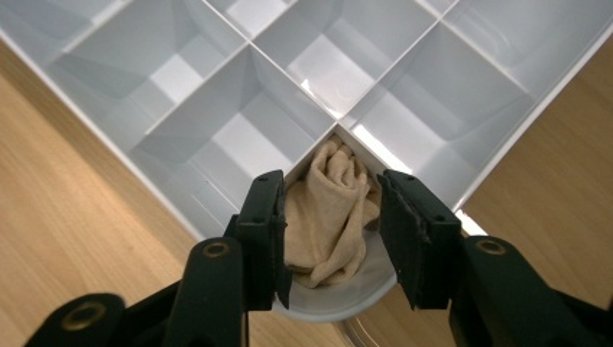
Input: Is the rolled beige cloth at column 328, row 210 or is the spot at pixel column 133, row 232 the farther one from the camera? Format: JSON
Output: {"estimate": "spot at pixel column 133, row 232"}
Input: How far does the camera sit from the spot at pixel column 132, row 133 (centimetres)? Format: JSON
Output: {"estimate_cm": 17.4}
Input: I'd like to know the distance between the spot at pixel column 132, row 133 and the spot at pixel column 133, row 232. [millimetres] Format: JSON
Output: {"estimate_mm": 65}
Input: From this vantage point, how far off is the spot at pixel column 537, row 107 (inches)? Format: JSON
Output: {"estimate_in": 5.3}
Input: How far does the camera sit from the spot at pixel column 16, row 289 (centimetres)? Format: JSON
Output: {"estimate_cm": 19.1}
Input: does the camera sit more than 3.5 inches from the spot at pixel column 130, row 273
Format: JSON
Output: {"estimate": true}
